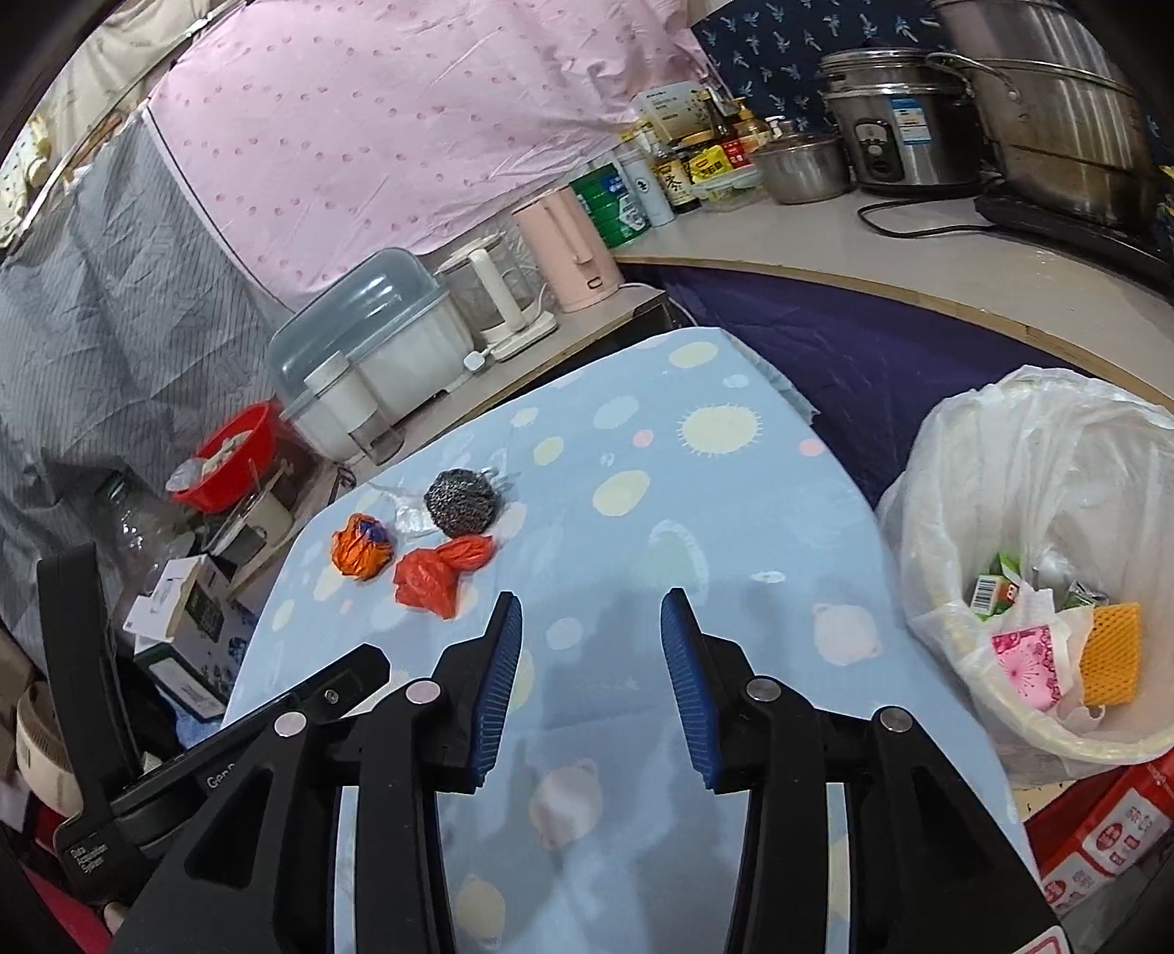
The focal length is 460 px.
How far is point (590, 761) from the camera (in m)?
0.20
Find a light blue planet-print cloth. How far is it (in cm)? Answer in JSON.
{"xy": [658, 468], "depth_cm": 33.9}
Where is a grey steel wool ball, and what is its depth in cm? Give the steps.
Pixel: (462, 501)
Endpoints: (437, 478), (487, 528)
Apparent size = √((487 − 437)² + (528 − 478)²) = 71 px
True size ≈ 5.9 cm
Distance = focal length × true size / apparent size = 460 × 5.9 / 71 = 38.2 cm
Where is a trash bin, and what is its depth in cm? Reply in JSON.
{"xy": [963, 505], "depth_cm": 23.9}
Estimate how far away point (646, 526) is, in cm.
30.4
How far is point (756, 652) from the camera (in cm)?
20.9
